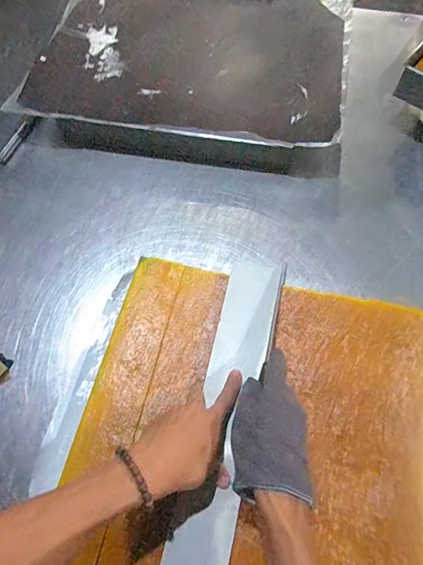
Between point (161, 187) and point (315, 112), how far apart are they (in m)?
0.30

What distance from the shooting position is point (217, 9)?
2.646 feet

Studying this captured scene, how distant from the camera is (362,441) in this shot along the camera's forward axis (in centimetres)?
48.7

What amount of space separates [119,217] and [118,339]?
22.8 centimetres

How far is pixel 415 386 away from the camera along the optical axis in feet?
1.67

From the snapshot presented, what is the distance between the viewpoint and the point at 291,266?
62.8 cm

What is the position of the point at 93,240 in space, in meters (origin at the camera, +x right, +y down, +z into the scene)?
(-0.197, -0.070, 0.649)

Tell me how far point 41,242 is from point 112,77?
1.146 ft

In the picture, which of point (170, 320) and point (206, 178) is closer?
point (170, 320)

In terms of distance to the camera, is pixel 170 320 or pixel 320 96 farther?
pixel 320 96

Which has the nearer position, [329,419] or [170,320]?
[329,419]

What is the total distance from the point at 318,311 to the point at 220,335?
14.5 cm

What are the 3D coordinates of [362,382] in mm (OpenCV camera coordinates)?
(196, 130, 515)

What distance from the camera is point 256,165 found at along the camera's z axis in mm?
707

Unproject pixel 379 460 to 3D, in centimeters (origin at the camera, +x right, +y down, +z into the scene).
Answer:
(20.2, 21.4, 47.8)

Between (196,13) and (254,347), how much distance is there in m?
0.71

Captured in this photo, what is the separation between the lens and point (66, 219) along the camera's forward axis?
26.14 inches

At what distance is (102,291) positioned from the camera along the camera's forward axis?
0.61 meters

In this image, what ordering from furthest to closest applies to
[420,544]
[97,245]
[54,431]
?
[97,245] → [54,431] → [420,544]

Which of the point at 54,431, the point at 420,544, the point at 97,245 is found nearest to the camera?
the point at 420,544

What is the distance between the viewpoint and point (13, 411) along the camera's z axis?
1.753 ft

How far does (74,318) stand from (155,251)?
0.536 feet

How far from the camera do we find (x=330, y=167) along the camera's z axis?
0.69 metres
